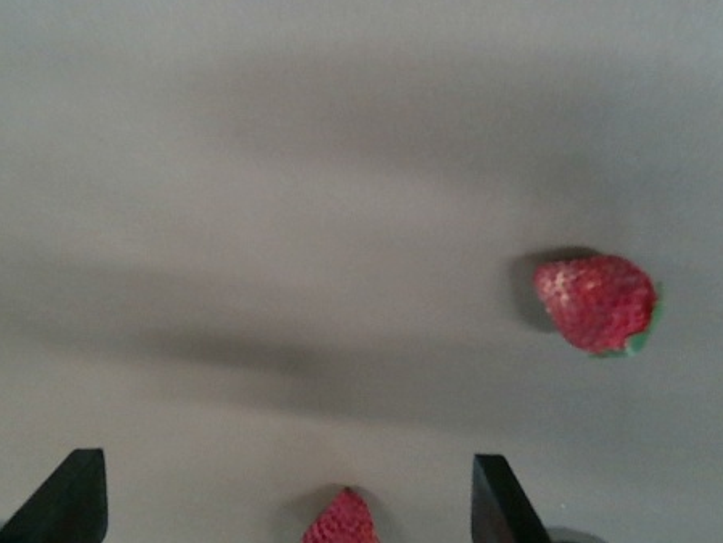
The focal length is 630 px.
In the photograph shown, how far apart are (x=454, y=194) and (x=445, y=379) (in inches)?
2.64

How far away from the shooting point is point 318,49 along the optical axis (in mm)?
173

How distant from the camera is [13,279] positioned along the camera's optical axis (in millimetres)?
197

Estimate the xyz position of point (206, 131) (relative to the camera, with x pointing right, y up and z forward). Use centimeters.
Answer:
(-4.6, 4.2, 18.1)

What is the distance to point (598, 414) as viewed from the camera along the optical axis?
0.23 metres

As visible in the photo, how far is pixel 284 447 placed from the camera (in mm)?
229

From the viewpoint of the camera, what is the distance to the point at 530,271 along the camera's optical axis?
205 mm

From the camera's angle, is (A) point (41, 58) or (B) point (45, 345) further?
(B) point (45, 345)

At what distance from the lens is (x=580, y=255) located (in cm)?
20.3

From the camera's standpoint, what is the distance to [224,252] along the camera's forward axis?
197mm

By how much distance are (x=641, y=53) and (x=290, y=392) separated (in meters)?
0.15

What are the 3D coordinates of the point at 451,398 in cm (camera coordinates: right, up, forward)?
(3.2, -4.5, 22.4)

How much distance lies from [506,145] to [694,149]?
0.190 ft

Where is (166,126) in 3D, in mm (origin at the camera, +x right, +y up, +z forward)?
(-58, 43, 180)

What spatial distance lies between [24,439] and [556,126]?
21.1 cm

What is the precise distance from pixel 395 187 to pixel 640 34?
82mm

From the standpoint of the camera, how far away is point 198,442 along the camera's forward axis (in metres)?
0.23

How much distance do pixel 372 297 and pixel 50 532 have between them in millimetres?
115

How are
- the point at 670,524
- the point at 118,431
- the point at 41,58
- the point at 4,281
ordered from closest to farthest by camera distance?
the point at 41,58
the point at 4,281
the point at 118,431
the point at 670,524

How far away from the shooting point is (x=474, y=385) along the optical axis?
22.2 centimetres

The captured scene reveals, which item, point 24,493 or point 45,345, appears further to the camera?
point 24,493

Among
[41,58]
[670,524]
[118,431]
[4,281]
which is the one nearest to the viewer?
[41,58]

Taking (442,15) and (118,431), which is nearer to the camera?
(442,15)
